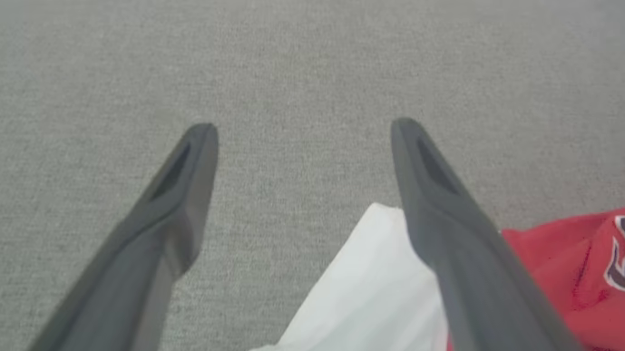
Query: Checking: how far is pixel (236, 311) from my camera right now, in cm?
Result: Approximately 21.8 cm
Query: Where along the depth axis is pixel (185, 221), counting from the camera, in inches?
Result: Approximately 3.2 in
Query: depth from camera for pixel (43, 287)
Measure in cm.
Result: Approximately 21.9 cm
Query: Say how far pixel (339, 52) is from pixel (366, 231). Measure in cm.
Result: Approximately 15.2 cm
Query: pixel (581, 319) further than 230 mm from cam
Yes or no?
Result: No
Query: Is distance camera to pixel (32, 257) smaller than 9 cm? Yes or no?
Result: No
